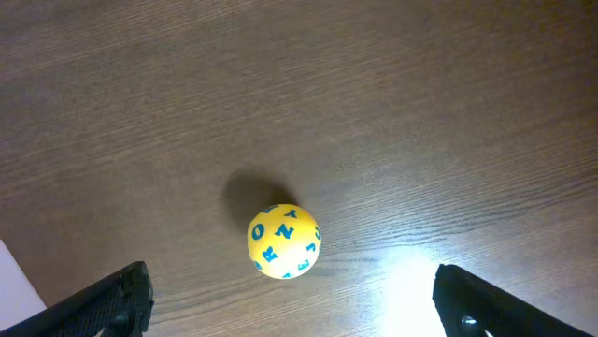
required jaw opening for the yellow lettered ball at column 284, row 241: 6.2cm
